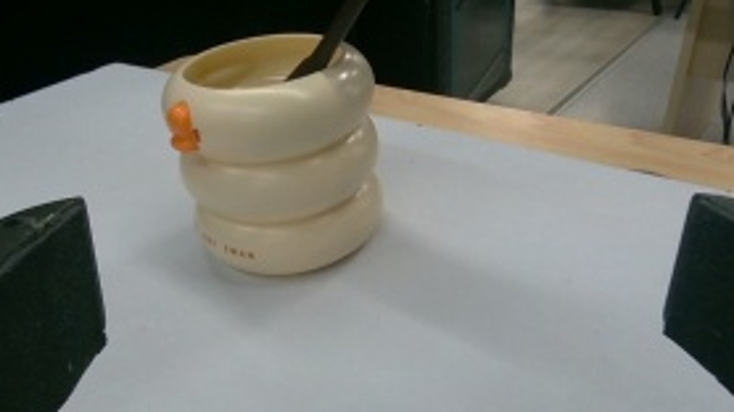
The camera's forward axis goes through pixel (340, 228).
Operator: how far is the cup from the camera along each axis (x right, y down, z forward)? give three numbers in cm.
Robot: (-3.0, -3.4, 25.2)
